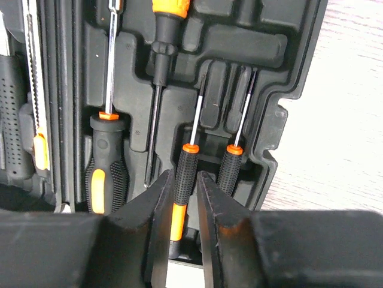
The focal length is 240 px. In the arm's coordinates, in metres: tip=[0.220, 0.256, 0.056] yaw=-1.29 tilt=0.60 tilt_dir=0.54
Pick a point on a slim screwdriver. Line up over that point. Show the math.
Slim screwdriver: pixel (184, 171)
Where the gripper would land: (189, 164)
Offset right in the image ≈ -0.004 m
Offset up in the image ≈ -0.006 m
Image right, in the arm's axes = (cos(yaw), sin(yaw)) = (cos(-1.29), sin(-1.29)) = (0.277, -0.961)
Image up, in the arm's axes = (-sin(yaw), cos(yaw)) = (0.961, 0.277)
Move = offset right × image right + offset up × image up = -0.004 × (0.277, -0.961) + (-0.006) × (0.961, 0.277) = (-0.007, 0.002) m
New position = tip + move = (0.220, 0.256) + (-0.007, 0.002) = (0.213, 0.258) m
Distance to move = √((-0.007)² + 0.002²) = 0.007 m
Already lined up (within 0.02 m)? 0.007 < 0.02, so yes
